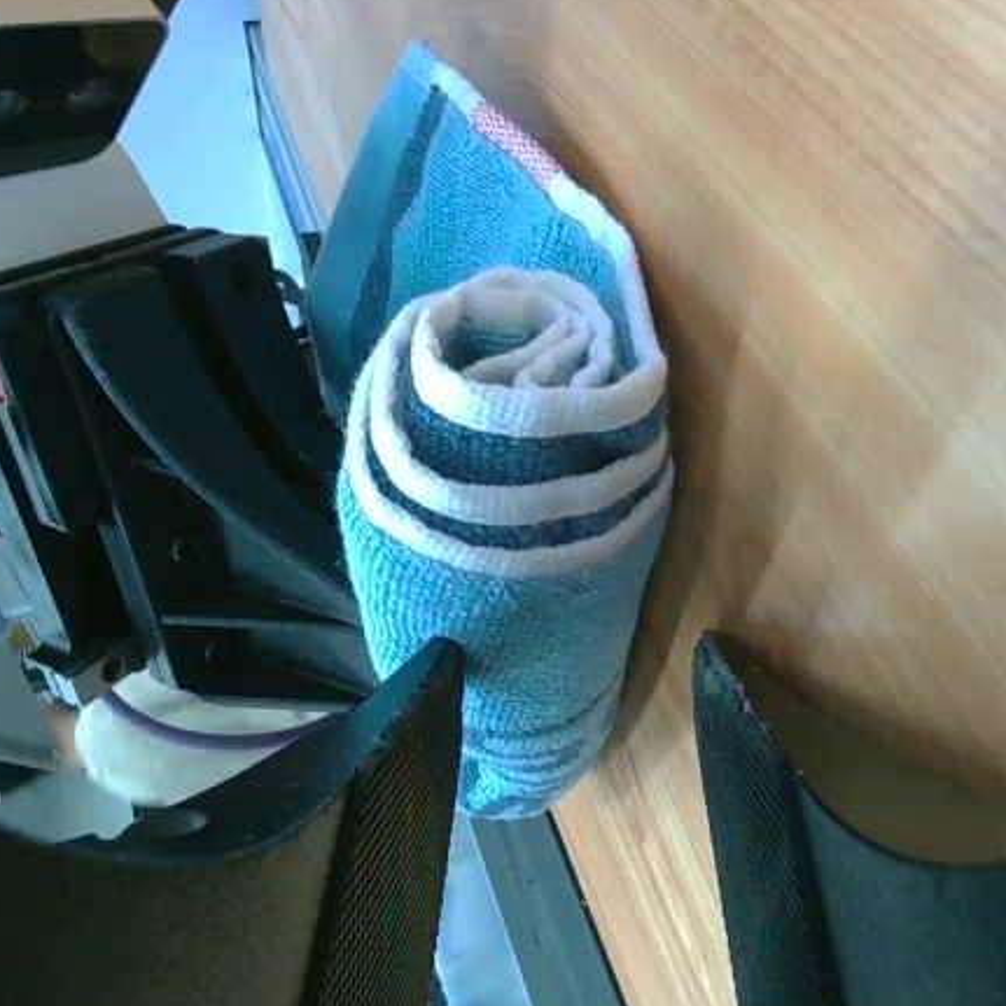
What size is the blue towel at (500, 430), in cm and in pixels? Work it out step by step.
Real size ≈ 14.2 cm
Endpoints: (442, 64), (559, 797)
Size in the image = √((559 - 442)² + (797 - 64)²) = 742 px
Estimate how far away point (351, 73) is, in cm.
32.1
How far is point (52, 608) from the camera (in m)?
0.21
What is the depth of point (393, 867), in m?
0.09
